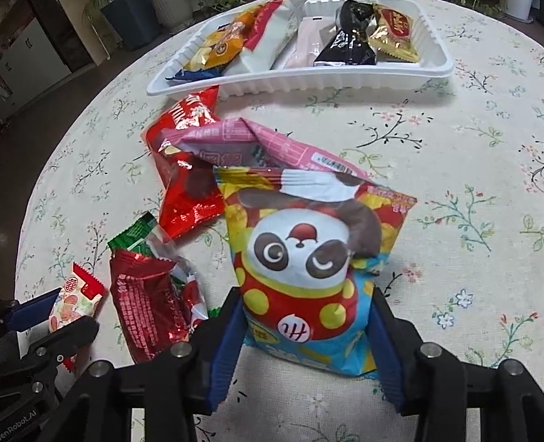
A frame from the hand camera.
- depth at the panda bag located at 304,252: 0.09 metres
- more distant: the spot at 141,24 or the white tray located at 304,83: The spot at 141,24
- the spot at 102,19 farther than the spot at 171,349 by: 1.69 metres
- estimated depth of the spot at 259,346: 0.12 metres
